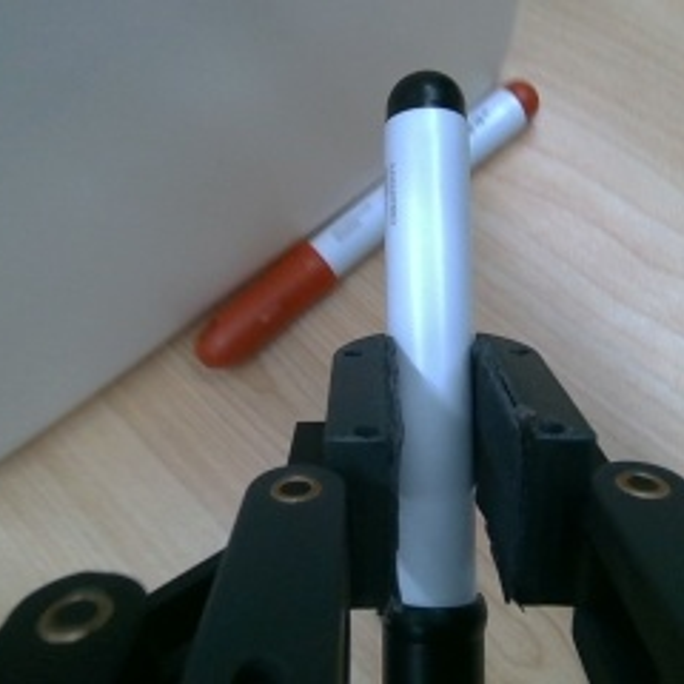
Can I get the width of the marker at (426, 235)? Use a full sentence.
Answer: The true width of the marker at (426, 235) is 0.5 inches.
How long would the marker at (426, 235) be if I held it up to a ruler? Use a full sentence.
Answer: The physical length of the marker at (426, 235) comes to roughly 3.6 inches.
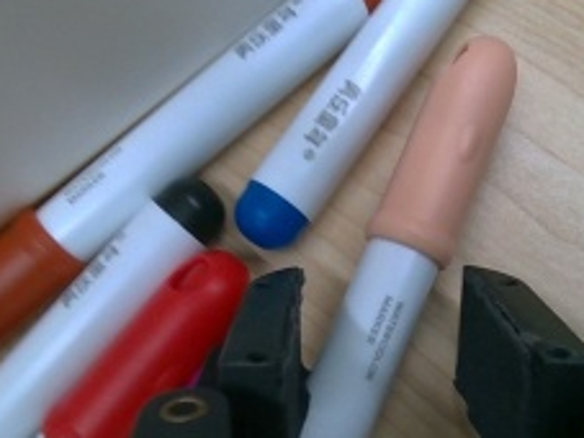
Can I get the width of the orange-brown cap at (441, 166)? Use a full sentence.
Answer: The true width of the orange-brown cap at (441, 166) is 0.6 inches.
